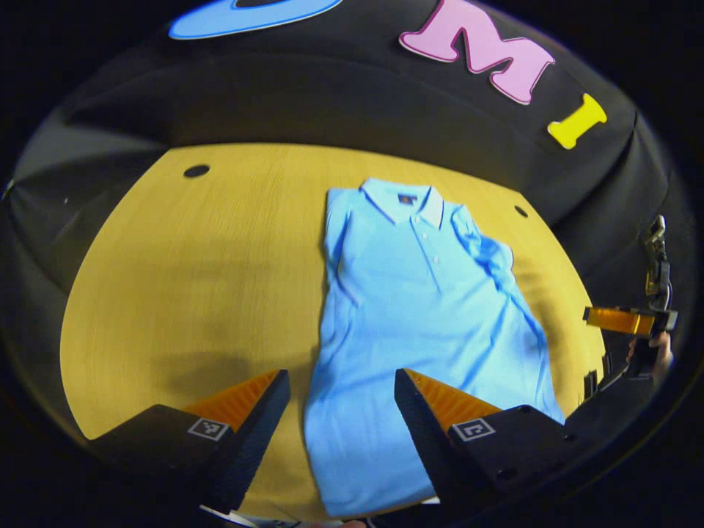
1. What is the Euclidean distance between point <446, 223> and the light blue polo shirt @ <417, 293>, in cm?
About 19.7 cm.
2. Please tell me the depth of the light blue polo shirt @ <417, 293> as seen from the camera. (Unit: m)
About 0.287 m.
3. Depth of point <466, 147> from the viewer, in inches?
About 19.2 in.
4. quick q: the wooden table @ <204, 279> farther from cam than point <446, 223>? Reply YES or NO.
NO.
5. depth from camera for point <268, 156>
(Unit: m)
About 0.425 m.
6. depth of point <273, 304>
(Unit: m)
About 0.237 m.
